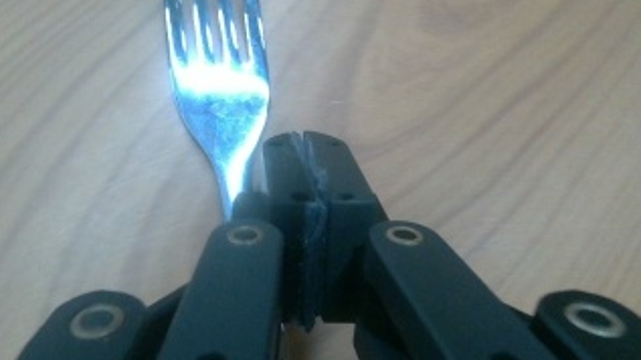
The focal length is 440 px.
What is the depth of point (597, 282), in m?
0.12
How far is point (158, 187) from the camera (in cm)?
10.6
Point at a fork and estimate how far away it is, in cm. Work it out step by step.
Pixel: (219, 92)
Edge pixels: (172, 92), (267, 85)
Span in pixels = √((267 − 172)² + (92 − 85)²) = 95 px
Physical span ≈ 2.4 cm
Depth = focal length × physical span / span in pixels = 440 × 2.4 / 95 = 11.1 cm
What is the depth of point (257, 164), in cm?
10.5
